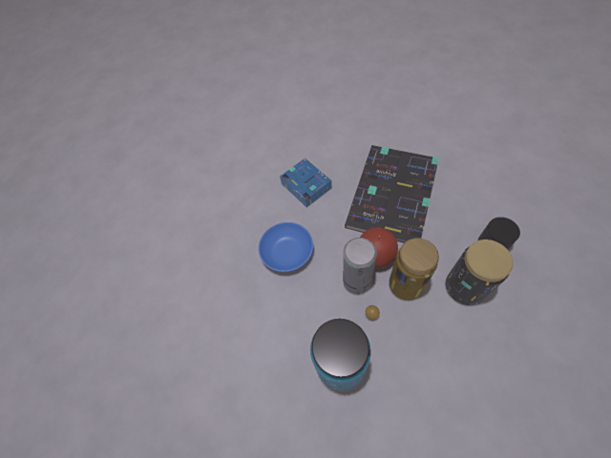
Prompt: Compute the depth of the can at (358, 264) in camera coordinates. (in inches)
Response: roughly 21.6 inches

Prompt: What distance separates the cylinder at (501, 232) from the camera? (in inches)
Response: roughly 25.1 inches

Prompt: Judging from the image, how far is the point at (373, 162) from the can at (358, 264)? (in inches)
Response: roughly 12.8 inches

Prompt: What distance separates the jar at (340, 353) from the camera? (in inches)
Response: roughly 18.7 inches

